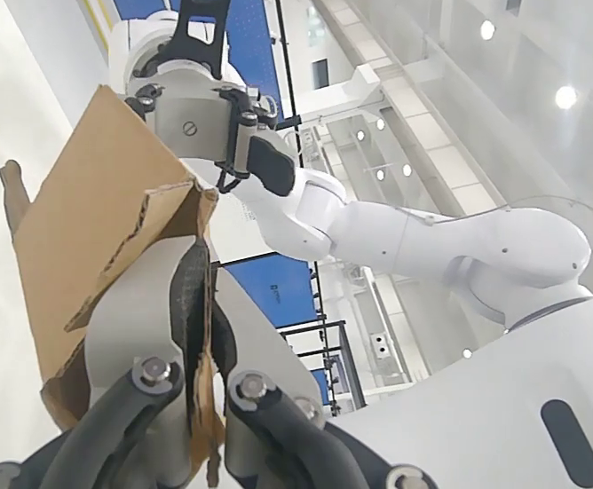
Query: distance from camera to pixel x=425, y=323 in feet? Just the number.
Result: 16.8
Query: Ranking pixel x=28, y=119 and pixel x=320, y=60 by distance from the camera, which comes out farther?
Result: pixel x=320, y=60
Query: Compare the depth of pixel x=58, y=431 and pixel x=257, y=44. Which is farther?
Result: pixel x=257, y=44
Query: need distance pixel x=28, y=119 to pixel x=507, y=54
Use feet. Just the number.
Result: 15.8
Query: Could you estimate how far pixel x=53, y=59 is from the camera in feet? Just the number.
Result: 6.3
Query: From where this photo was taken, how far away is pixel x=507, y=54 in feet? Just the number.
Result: 14.5
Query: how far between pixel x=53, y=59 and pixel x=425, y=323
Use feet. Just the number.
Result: 14.8
